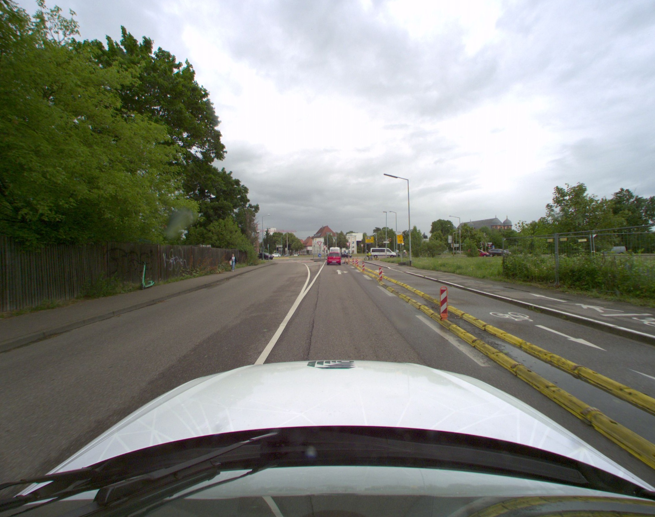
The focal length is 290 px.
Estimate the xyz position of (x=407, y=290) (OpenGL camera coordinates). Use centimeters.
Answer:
(313, -123, -1132)

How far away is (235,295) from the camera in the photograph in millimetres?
11009

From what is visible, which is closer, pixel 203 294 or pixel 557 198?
pixel 203 294

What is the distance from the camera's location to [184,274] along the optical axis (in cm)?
1783

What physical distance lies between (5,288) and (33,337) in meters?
3.36

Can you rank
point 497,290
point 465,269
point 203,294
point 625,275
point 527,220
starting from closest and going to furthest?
1. point 625,275
2. point 497,290
3. point 203,294
4. point 527,220
5. point 465,269

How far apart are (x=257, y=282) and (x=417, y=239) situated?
41251 millimetres

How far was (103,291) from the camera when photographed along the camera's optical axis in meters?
9.73

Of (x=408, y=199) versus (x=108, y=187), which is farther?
(x=408, y=199)

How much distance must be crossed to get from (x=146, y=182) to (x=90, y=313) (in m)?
3.89

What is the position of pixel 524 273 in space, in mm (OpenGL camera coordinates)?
(8357, -628, -12224)

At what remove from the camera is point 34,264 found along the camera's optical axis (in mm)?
8153

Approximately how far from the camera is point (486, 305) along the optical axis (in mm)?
7943

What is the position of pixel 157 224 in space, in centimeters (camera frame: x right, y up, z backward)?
(-547, 107, -911)

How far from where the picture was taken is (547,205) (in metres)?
18.6

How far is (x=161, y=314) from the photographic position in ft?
25.1

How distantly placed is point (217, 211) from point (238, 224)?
11.1 feet

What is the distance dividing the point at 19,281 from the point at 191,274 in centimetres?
1065

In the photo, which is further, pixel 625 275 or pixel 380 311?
pixel 625 275

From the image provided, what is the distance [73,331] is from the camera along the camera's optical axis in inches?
246

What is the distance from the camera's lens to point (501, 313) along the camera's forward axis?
698cm

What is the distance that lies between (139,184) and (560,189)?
22.4m

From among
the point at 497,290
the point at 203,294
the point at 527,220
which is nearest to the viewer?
the point at 497,290
